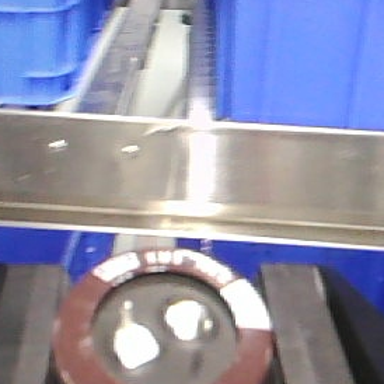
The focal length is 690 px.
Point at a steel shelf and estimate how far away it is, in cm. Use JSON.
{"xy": [160, 179], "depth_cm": 54.2}
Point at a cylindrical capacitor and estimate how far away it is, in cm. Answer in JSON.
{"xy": [163, 350], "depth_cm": 9.1}
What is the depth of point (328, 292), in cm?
10.1
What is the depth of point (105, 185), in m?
0.545
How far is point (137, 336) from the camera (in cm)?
9.2
